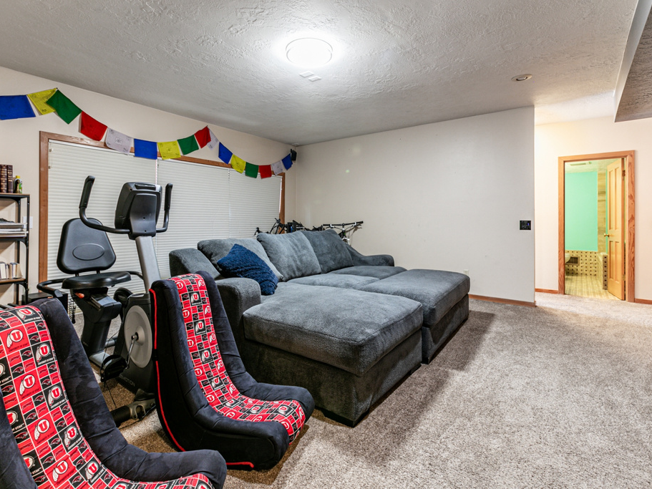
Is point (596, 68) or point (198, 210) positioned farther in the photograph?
point (198, 210)

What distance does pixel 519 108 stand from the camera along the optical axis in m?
4.29

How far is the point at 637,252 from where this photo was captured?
177 inches

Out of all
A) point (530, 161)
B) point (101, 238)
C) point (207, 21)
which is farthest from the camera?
point (530, 161)

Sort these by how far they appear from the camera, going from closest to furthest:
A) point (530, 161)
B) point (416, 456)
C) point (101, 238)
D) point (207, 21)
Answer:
point (416, 456), point (207, 21), point (101, 238), point (530, 161)

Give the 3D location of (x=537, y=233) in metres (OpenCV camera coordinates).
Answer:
(3.10, -0.17, 5.14)

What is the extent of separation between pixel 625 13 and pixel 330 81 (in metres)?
2.24

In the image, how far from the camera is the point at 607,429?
1760 millimetres

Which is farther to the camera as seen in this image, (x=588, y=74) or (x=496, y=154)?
(x=496, y=154)

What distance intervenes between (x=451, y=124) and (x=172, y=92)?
355cm

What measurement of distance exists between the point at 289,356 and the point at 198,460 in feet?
2.73

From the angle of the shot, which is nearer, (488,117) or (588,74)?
(588,74)

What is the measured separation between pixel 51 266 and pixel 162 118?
2145mm

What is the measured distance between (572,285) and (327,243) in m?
4.68

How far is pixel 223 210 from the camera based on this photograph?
201 inches

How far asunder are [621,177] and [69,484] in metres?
6.11

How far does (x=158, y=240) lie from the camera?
4.34 metres

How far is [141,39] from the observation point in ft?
8.60

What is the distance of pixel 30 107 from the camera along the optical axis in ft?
10.7

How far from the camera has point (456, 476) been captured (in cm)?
141

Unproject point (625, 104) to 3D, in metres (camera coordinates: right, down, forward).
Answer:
(2.89, -1.35, 3.40)

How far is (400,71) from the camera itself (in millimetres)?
3232

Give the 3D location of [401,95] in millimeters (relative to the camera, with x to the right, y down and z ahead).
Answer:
(827, -1648, 3847)
